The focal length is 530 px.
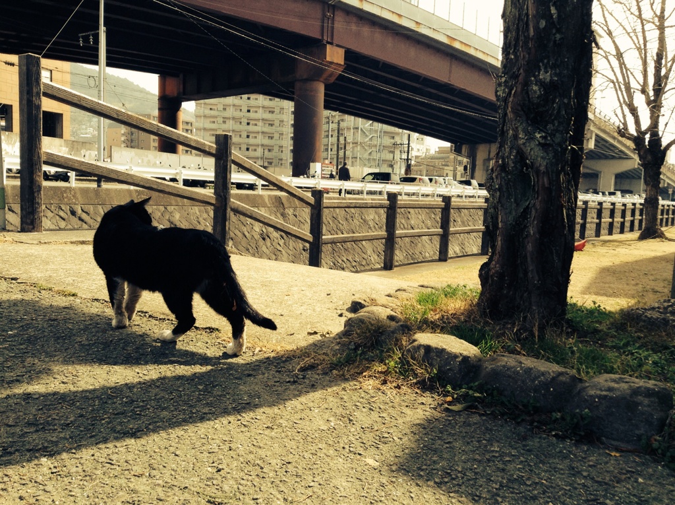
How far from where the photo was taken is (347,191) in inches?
1081

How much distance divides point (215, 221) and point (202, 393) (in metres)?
4.62

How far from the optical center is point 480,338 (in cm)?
413

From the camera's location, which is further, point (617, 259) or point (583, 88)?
point (617, 259)

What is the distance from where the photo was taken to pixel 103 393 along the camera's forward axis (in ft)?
9.92

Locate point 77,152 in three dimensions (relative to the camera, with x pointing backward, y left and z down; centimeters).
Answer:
(-2350, 1147, -439)

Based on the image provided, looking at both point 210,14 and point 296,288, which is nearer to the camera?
point 296,288

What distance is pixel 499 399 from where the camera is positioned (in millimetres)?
3205

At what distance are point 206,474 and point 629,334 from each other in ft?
11.9

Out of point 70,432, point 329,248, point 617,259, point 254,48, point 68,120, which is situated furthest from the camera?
point 68,120

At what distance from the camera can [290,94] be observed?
3716 centimetres

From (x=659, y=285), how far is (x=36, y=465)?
11.0 metres

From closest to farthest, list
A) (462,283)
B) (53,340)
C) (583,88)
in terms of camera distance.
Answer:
(53,340), (583,88), (462,283)

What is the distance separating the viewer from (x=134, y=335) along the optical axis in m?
3.98

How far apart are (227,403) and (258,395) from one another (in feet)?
0.71

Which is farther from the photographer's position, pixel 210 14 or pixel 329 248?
pixel 210 14

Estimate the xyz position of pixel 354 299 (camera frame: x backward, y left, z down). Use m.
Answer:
(-5.65, -0.18, 0.50)

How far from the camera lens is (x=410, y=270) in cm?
1348

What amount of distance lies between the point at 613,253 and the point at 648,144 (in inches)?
363

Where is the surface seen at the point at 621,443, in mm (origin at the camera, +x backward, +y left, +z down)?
(-2826, -1505, 1010)

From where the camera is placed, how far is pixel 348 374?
361 centimetres

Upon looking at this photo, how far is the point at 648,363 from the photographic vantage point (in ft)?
12.3

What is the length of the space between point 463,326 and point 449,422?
1385 mm
